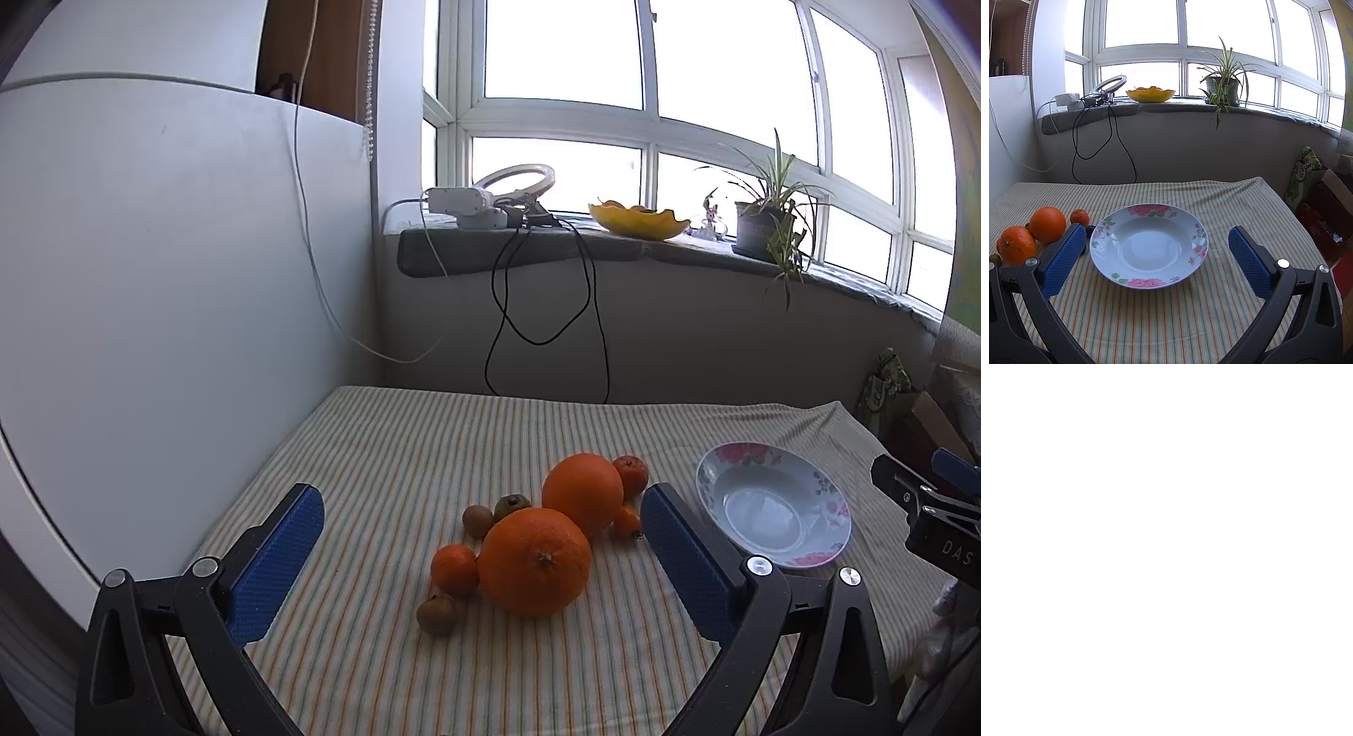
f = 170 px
How much distance separates the camera from the potted plant located at (1223, 87)?
1: 23.0 centimeters 2: 48.8 centimeters
Answer: 2: 48.8 centimeters
Is the yellow bowl located at (1150, 94) more remote from the camera than the spot at (1064, 254)?
1: No 2: Yes
Answer: 2: Yes
From this vantage point, how far off is the table located at (1210, 308)?
1: 17.3 centimeters 2: 2.7 centimeters 3: 5.0 centimeters 4: 9.3 centimeters
Answer: 1: 17.3 centimeters
How far away does the oranges located at (1047, 225) sit from the point where this was shot?
1: 43.7 centimeters 2: 22.8 centimeters
Answer: 2: 22.8 centimeters
Tell me the distance from the viewpoint to the plate located at (1109, 224).
1: 18.0 centimeters 2: 42.7 centimeters 3: 27.7 centimeters
Answer: 3: 27.7 centimeters
The spot at (1090, 126) or the spot at (1255, 57), farther from camera?
1: the spot at (1090, 126) 2: the spot at (1255, 57)
Answer: 2: the spot at (1255, 57)
